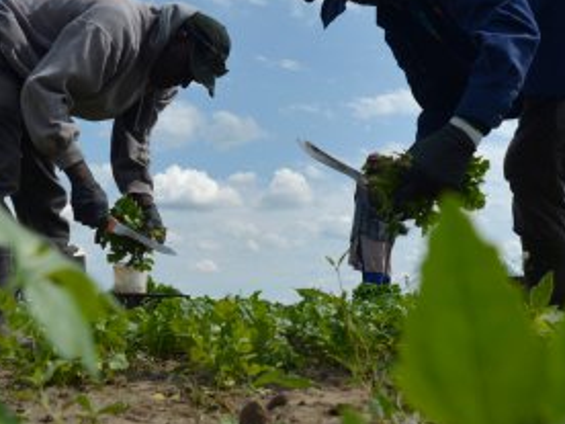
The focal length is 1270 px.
Q: Need the work glove at <435, 166>'s length. Round it.
A: 26 cm
Q: How long do you think the green leafy bunch at <420, 207> is? Round it.
A: 31 cm
Q: Estimate the distance between the camera and the work glove at <435, 166>. Round it.
A: 317 cm
Q: What's the length of the vector from the green leafy bunch at <420, 207> to the jacket sleeve at <480, 17>? Round it.
A: 52 cm
Q: Report the depth value at the jacket sleeve at <480, 17>. Round it.
A: 320 cm
Q: What does the green leafy bunch at <420, 207> measure across? Round it.
A: 20 cm
